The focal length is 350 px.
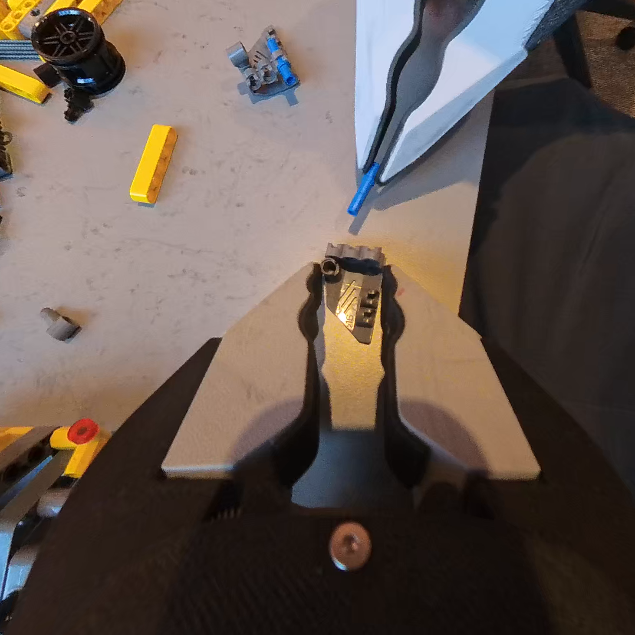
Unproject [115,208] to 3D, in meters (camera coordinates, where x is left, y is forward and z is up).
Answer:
(0.092, 0.172, 0.052)

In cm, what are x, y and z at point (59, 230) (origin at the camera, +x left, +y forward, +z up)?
(11.6, 17.3, 4.1)

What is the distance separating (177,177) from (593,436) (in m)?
0.270

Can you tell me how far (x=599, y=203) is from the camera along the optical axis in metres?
0.221

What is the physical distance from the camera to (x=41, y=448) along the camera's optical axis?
12.8 centimetres

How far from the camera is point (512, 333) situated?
0.226 m

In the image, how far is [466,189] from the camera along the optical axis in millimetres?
155

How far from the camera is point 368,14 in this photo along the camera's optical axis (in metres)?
0.113

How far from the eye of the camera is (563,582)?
45 millimetres

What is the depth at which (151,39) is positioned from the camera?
0.620 feet

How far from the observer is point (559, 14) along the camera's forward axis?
0.313 ft

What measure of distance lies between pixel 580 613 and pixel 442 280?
0.122 metres

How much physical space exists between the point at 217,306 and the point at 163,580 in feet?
0.383

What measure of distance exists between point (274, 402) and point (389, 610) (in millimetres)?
42

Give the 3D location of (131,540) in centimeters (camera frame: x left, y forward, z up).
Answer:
(2.8, 5.9, -3.4)

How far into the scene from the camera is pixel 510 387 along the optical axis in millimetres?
76
